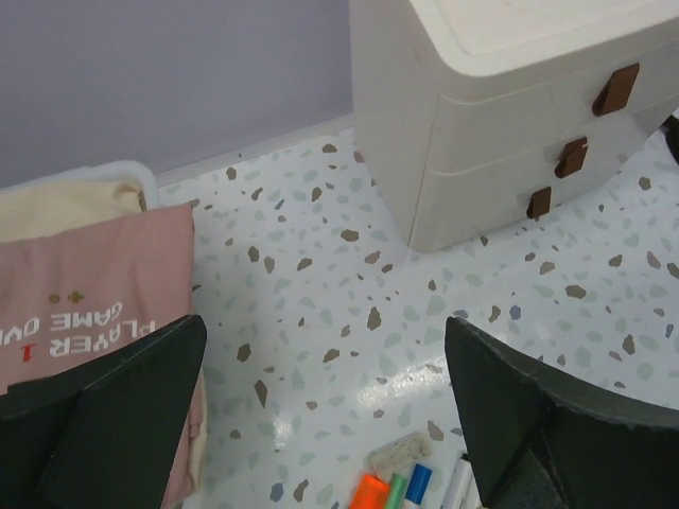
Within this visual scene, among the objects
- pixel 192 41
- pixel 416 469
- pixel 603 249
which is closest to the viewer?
pixel 416 469

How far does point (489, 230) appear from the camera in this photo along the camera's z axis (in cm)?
47.2

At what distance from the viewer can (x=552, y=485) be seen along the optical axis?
7.3cm

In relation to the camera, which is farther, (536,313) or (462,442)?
(536,313)

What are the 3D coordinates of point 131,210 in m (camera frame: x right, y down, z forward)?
(-0.198, -0.043, 0.377)

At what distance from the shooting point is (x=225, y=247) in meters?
0.481

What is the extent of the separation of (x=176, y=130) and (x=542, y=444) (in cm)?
52.3

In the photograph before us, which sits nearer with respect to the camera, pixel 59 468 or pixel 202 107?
pixel 59 468

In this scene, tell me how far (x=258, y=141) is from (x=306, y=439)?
0.375 metres

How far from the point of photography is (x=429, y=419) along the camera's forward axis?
396 mm

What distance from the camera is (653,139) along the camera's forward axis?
20.20 inches

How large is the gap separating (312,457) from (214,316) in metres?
0.177

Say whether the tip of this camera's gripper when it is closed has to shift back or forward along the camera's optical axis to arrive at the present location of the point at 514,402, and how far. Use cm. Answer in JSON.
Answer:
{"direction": "back", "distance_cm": 5.9}

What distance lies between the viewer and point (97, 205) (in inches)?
14.78

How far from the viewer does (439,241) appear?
0.441 meters

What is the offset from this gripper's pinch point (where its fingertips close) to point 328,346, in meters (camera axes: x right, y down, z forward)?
(-0.010, 0.067, 0.281)

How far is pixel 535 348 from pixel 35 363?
0.432 meters

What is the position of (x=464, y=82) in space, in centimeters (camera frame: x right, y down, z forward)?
(7.0, -10.5, 24.5)

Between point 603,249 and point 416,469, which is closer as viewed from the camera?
point 416,469

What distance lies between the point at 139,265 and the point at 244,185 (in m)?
0.202

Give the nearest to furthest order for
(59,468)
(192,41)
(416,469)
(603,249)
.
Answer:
1. (59,468)
2. (416,469)
3. (192,41)
4. (603,249)

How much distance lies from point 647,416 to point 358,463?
362 millimetres

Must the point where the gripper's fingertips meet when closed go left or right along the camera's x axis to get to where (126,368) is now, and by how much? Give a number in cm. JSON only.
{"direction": "left", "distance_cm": 4.2}

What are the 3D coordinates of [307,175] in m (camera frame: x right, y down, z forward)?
(-0.049, -0.103, 0.516)

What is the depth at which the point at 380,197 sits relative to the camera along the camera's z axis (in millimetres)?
498

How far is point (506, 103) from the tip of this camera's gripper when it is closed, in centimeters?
20.6

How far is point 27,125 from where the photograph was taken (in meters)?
0.424
